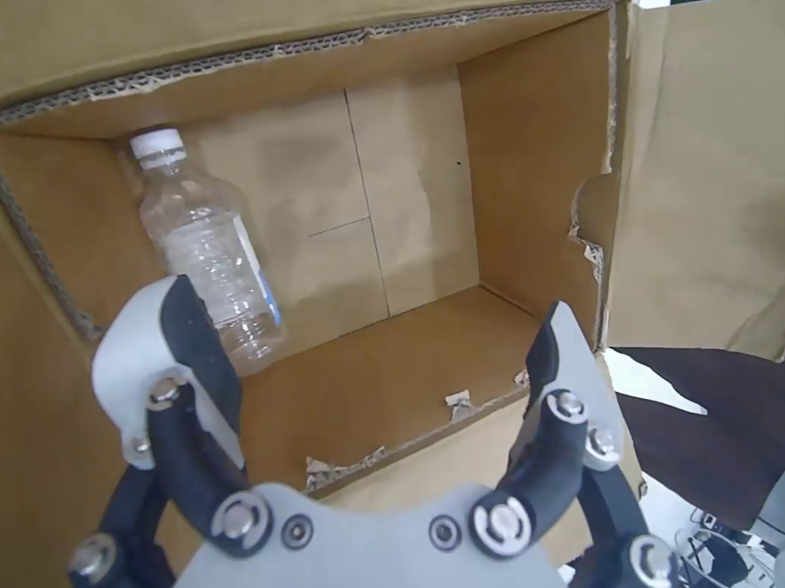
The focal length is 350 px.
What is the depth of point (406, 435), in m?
0.23
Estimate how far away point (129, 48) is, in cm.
11.1
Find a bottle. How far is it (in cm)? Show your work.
Location: (191, 219)
Edges: (165, 265), (247, 234)
Span in the image = √((247 - 165)² + (265 - 234)²) = 88 px
True span ≈ 6.1 cm
Depth = focal length · true span / span in the image = 350 · 6.1 / 88 = 24.3 cm
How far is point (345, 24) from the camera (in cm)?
12.8
